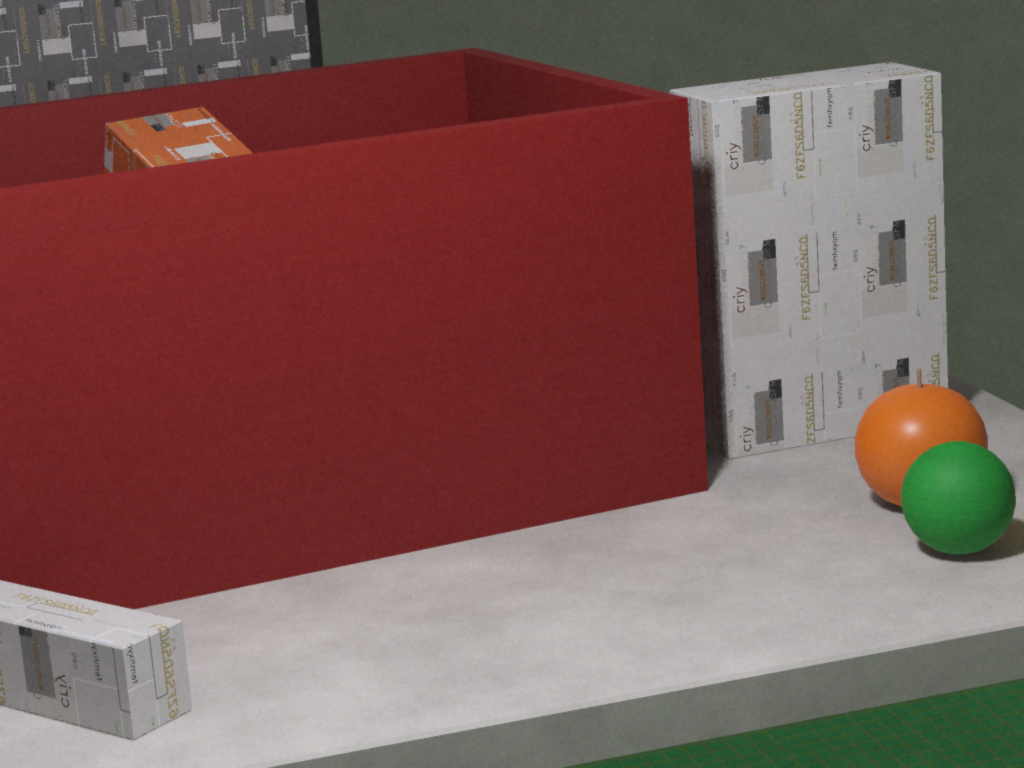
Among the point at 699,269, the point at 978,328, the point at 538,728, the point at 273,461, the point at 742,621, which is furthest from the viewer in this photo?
the point at 978,328

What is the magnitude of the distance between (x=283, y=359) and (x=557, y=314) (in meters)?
0.153

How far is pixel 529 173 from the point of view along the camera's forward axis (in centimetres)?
122.2

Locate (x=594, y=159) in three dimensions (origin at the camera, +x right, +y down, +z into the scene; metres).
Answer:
(0.043, -0.118, 1.235)

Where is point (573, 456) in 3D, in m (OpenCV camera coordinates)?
(0.033, 0.039, 1.269)

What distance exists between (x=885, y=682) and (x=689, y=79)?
10.477 feet

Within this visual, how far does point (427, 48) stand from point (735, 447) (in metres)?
3.085

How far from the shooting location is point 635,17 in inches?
165.19

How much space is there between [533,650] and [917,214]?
1.357ft

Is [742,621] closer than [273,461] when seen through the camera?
Yes

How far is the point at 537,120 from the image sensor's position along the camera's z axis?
1217mm

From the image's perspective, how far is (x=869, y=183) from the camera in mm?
1348

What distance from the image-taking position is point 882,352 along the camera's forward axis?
137.6cm

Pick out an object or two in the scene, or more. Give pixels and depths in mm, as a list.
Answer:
- ball [958,497]: 1149 mm

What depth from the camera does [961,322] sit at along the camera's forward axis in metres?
4.133

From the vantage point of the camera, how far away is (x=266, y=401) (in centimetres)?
119.2

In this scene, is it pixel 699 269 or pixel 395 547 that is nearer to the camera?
pixel 395 547

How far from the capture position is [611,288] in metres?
1.255
